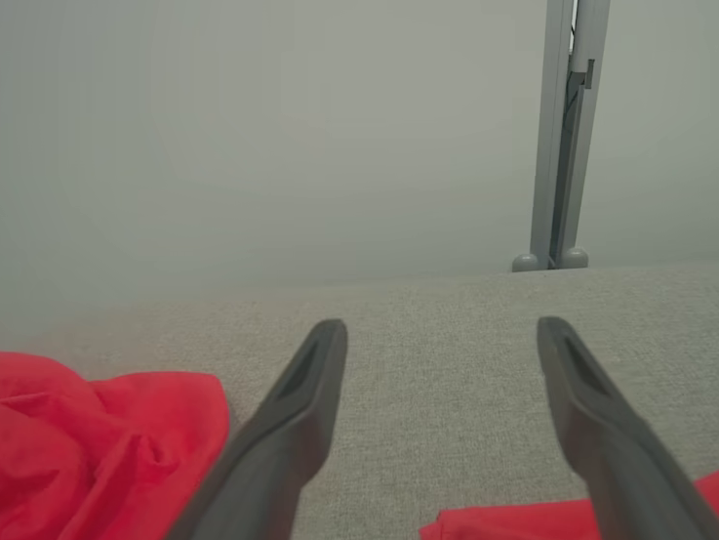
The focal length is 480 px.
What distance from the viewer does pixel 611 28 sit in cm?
54.6

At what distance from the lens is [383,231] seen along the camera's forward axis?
0.708m

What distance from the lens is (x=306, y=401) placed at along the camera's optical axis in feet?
0.267

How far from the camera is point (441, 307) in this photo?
0.371 meters

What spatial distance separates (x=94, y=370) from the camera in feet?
1.221

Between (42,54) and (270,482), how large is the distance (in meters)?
0.738

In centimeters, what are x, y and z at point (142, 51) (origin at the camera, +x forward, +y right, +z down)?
(62.9, -25.3, -25.9)

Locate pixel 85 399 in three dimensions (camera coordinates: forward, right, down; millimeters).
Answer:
(291, -152, 73)

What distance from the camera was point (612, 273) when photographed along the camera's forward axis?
0.393 meters

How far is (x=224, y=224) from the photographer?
2.407 ft

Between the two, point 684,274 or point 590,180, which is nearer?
point 684,274

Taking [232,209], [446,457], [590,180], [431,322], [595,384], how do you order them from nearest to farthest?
[595,384] < [446,457] < [431,322] < [590,180] < [232,209]

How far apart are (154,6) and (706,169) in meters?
0.730

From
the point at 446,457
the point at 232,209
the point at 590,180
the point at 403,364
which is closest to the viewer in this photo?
the point at 446,457

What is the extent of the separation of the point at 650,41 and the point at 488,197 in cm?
27.7

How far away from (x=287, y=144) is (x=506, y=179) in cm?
29.6

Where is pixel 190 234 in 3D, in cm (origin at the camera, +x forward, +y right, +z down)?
(74.9, -24.0, -4.9)

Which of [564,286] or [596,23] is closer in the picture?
[564,286]

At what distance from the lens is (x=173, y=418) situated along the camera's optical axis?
269mm

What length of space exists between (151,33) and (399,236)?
0.385 metres

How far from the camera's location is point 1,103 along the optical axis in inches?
26.93

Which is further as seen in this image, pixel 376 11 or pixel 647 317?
pixel 376 11
